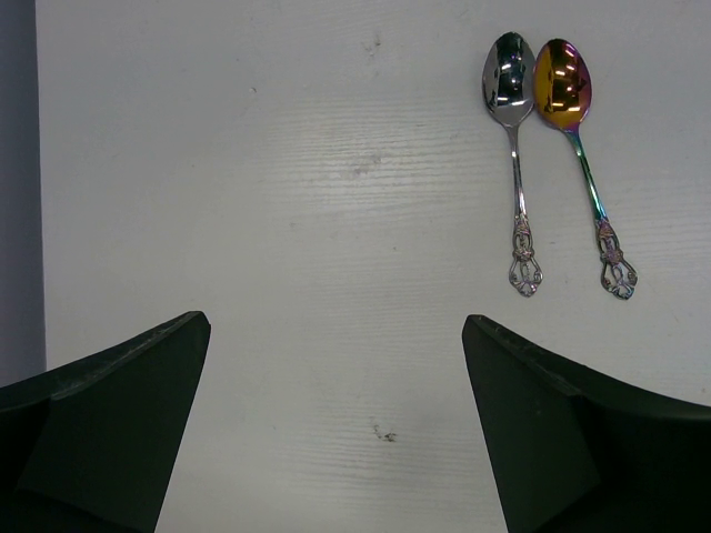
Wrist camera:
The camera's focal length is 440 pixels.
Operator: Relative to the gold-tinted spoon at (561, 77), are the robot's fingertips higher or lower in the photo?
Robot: lower
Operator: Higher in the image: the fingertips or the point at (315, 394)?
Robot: the fingertips
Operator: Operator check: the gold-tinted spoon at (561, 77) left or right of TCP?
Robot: right
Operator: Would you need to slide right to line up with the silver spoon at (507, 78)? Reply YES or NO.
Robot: YES
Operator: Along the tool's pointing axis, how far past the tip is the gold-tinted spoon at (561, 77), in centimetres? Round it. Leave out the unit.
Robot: 17
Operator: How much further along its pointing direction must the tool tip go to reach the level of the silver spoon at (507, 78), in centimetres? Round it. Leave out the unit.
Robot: 18
